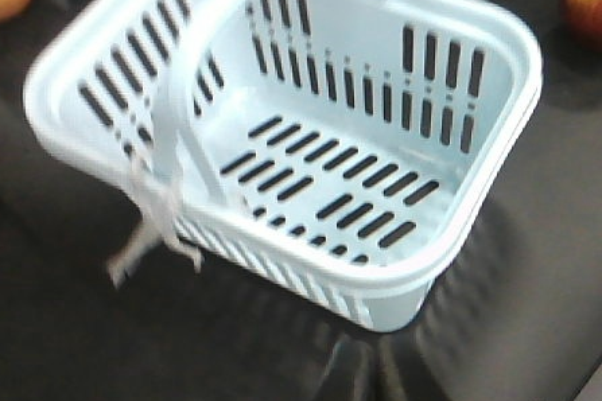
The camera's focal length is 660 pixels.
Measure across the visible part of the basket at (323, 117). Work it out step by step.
Actual span ≈ 27.8 cm
Opposite edges: (34, 64), (509, 151)
Apparent span = √((509 - 34)² + (151 - 64)²) = 483 px
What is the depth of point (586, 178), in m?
0.497
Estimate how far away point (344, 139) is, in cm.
51.7
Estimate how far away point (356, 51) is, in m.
0.455
